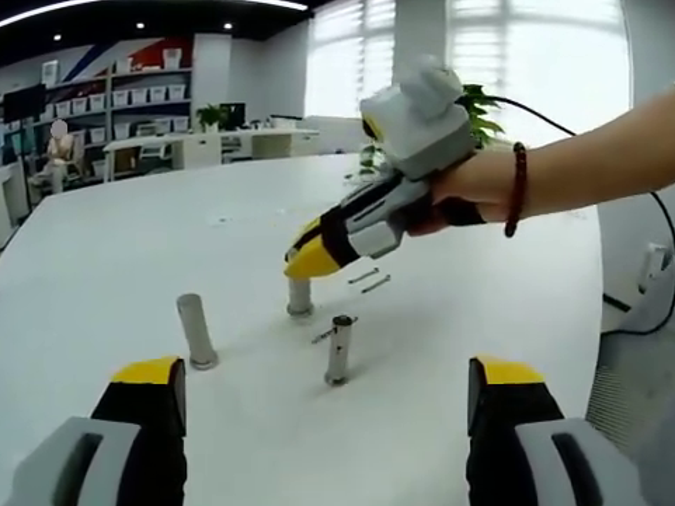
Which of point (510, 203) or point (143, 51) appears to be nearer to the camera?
point (510, 203)

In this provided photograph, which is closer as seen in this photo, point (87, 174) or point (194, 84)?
point (87, 174)

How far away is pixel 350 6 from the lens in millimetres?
2854

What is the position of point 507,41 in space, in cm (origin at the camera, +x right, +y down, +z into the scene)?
(145.4, -171.3, 168.6)

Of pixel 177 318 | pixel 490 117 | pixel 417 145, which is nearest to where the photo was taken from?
pixel 417 145

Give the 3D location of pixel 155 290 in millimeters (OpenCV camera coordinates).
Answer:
(-213, 48, 300)

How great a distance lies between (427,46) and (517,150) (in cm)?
291.8

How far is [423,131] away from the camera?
0.578 ft

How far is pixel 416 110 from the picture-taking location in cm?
17.3

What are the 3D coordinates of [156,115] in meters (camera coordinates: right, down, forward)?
(-2.966, -2.225, 3.818)

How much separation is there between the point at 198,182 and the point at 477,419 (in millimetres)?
861

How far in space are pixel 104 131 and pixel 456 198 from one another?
17.313 ft

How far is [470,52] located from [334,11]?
7.400ft

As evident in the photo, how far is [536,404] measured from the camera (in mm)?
67

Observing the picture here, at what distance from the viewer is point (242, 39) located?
420.7 cm

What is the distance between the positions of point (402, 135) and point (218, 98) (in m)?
5.38

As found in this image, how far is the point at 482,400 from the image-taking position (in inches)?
3.09

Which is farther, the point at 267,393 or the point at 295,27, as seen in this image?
the point at 295,27

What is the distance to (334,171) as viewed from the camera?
39.39 inches

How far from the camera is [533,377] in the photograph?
8.1cm

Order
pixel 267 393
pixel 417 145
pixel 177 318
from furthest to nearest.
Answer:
pixel 177 318, pixel 267 393, pixel 417 145

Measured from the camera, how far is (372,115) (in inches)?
7.47

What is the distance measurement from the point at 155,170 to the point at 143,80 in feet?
5.36
